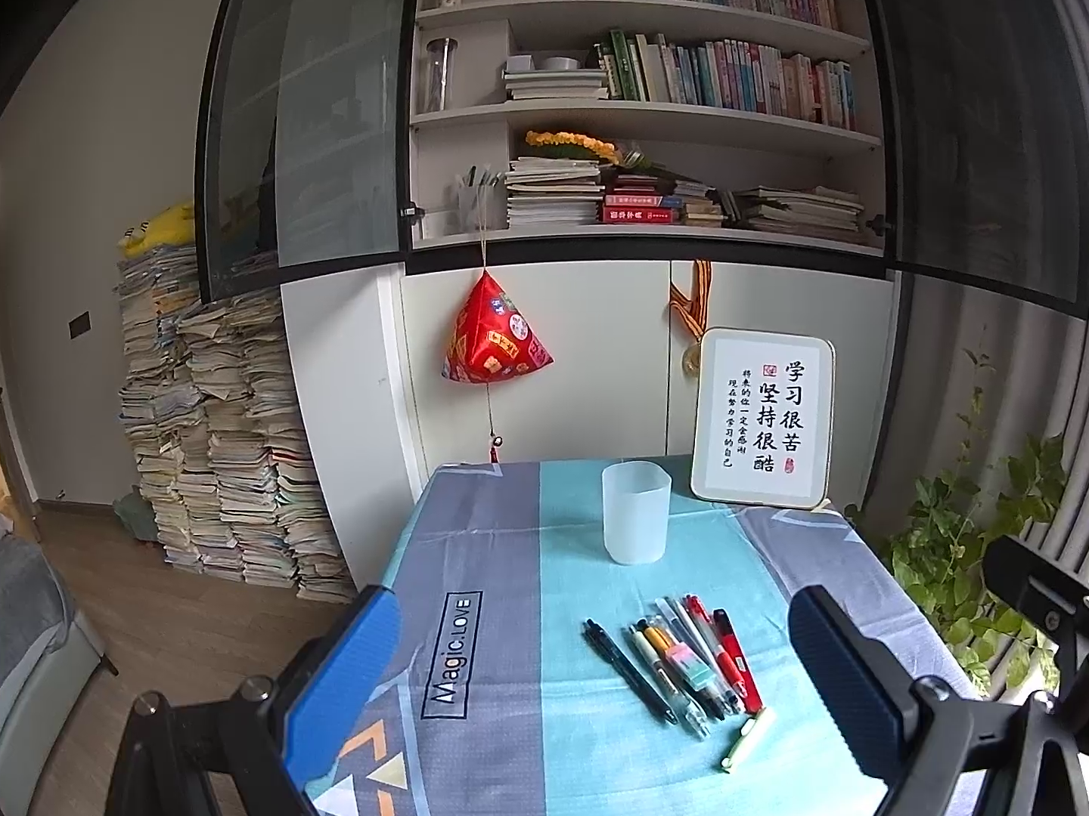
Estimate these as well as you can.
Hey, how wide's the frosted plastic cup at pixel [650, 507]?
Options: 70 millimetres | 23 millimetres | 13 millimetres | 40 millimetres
70 millimetres
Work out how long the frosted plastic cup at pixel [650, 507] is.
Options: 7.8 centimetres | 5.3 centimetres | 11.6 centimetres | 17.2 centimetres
11.6 centimetres
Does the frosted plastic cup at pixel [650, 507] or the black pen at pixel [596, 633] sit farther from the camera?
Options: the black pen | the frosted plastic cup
the frosted plastic cup
